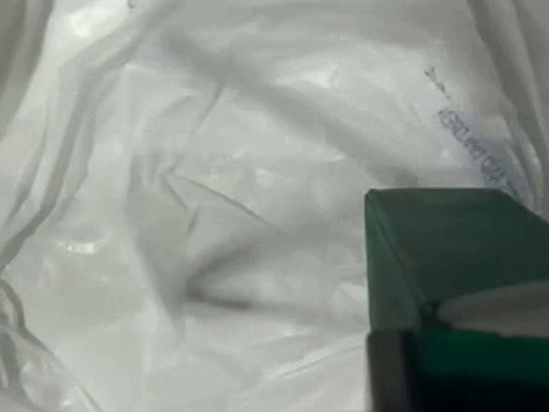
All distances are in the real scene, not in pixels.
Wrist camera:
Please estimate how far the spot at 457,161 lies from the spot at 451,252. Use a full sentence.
The Euclidean distance from the spot at 457,161 to the spot at 451,252 measures 12.9 centimetres.
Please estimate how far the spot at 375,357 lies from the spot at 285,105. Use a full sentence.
The Euclidean distance from the spot at 375,357 to the spot at 285,105 measures 15.5 centimetres.
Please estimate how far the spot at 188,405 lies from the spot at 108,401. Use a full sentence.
The Euclidean distance from the spot at 188,405 to the spot at 108,401 measures 2.6 centimetres.
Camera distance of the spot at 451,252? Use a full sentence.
The distance from the camera to the spot at 451,252 is 17.5 centimetres.
